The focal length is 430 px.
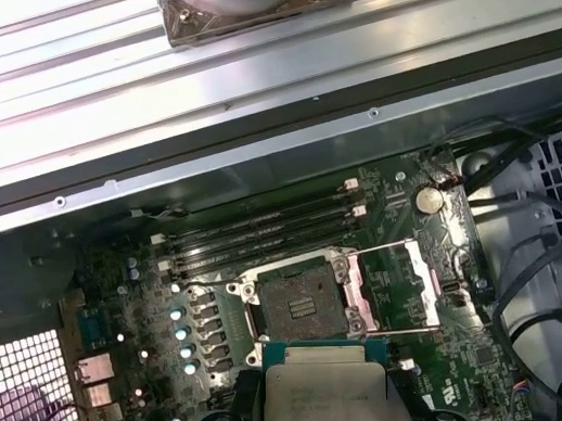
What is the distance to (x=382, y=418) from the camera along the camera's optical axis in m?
0.148

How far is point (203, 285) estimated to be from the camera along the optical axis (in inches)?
12.81

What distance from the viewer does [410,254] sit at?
1.049 feet

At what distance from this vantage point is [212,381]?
32.0 centimetres

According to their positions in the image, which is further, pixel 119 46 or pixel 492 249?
pixel 119 46

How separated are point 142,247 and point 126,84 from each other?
0.471ft

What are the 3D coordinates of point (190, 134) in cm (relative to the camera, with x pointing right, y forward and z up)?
(-3.8, 18.5, 3.2)

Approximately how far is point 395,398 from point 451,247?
0.687ft

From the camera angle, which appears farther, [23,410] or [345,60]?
[345,60]

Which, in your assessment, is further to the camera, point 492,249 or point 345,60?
point 345,60

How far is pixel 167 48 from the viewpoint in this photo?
0.372 metres

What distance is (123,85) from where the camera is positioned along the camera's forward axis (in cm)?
37.2

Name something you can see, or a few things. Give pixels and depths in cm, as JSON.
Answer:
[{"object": "cpu cover", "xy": [393, 281], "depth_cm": 31.9}]

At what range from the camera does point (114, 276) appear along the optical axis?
0.332 metres

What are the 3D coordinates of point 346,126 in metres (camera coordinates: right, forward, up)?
(0.028, 0.181, 0.035)

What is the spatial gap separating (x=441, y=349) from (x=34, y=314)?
0.905ft

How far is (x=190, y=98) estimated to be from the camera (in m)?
0.367

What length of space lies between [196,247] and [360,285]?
125mm
